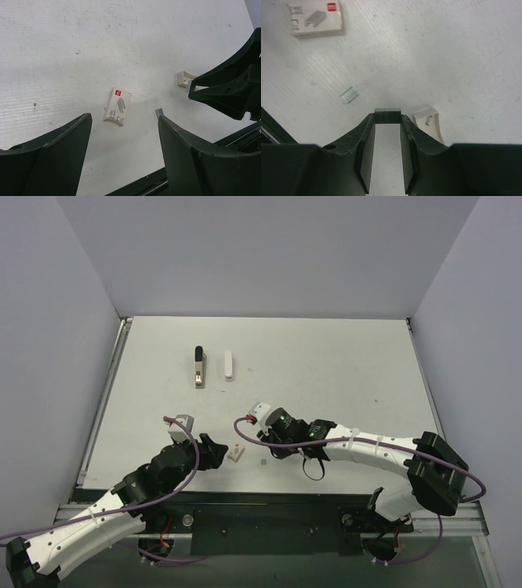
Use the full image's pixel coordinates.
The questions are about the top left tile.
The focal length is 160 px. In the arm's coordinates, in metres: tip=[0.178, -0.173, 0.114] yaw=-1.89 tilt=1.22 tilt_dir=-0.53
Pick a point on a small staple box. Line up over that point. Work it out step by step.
Small staple box: at (117, 106)
Spot straight below the gripper: (92, 128)
Gap right in the picture ≈ 0.031 m
Gap up in the picture ≈ 0.033 m
Picture right, in the arm's axes = (cos(yaw), sin(yaw)) = (cos(-1.89), sin(-1.89)) = (-0.314, -0.949)
Picture up, in the arm's axes = (-sin(yaw), cos(yaw)) = (0.949, -0.314)
Move = gap right · picture right + gap up · picture up = 0.031 · (-0.314, -0.949) + 0.033 · (0.949, -0.314) = (0.022, -0.040) m
New position = tip + move = (0.178, -0.173) + (0.022, -0.040) = (0.200, -0.213) m
Length of the move = √(0.022² + (-0.040)²) = 0.046 m
Already lined up (within 0.02 m)? 0.046 ≥ 0.02, so no
